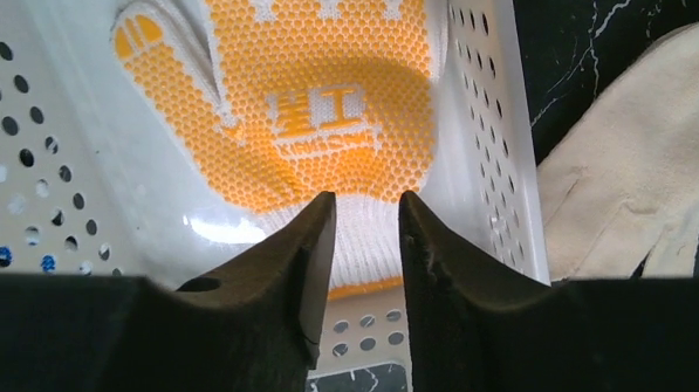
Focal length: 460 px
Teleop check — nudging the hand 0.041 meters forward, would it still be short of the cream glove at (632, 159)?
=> Yes.
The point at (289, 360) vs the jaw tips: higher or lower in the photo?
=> Lower.
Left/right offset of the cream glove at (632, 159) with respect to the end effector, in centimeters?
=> 13.3 centimeters to the right.
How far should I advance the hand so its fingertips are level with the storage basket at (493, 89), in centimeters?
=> 3.6 centimeters.
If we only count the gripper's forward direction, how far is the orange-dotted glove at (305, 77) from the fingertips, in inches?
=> 2.8 inches.
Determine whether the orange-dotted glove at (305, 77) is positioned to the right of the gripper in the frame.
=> No.
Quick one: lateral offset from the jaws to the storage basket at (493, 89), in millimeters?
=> 44 millimeters to the right.
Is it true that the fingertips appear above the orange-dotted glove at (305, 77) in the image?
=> No.
